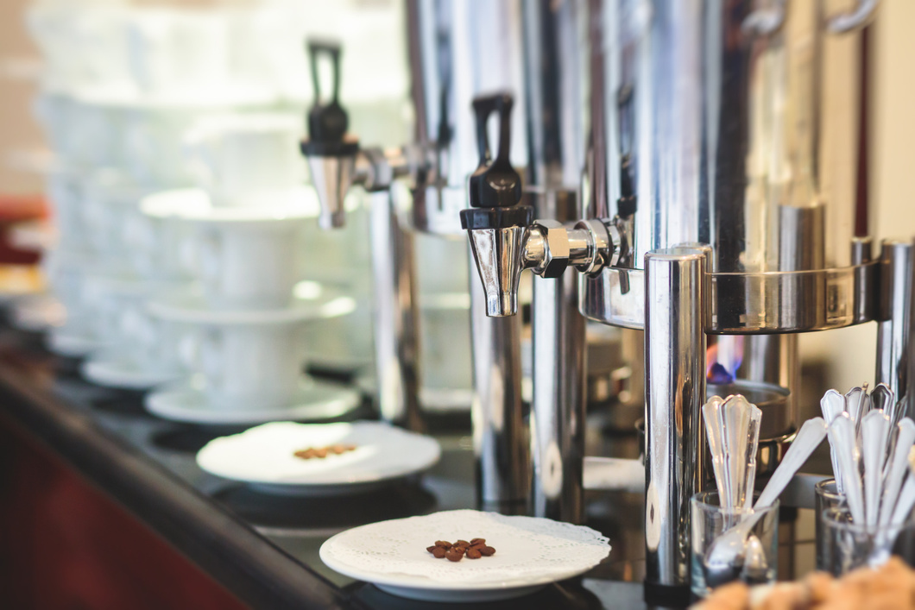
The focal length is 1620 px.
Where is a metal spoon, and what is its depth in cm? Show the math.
Pixel: (735, 537)
Endpoints: (712, 585), (820, 417)
Apparent size = √((820 − 712)² + (585 − 417)²) = 200 px
Real size ≈ 11.1 cm
Distance from the camera = focal length × real size / apparent size = 1620 × 11.1 / 200 = 89.9 cm
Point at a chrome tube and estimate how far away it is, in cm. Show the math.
Pixel: (672, 411)
Endpoints: (665, 594), (678, 248)
Apparent size = √((678 − 665)² + (594 − 248)²) = 346 px
Real size ≈ 20.3 cm
Distance from the camera = focal length × real size / apparent size = 1620 × 20.3 / 346 = 95.0 cm
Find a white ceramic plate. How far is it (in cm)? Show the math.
Pixel: (466, 579)
Endpoints: (323, 557), (608, 551)
Apparent size = √((608 − 323)² + (557 − 551)²) = 285 px
Real size ≈ 17.4 cm
Distance from the camera = focal length × real size / apparent size = 1620 × 17.4 / 285 = 98.9 cm
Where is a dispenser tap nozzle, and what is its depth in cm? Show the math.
Pixel: (497, 210)
Endpoints: (491, 95), (501, 315)
Apparent size = √((501 − 491)² + (315 − 95)²) = 220 px
Real size ≈ 13.2 cm
Distance from the camera = focal length × real size / apparent size = 1620 × 13.2 / 220 = 97.2 cm
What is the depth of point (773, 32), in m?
0.937
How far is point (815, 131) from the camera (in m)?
0.955
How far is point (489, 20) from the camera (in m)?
1.132
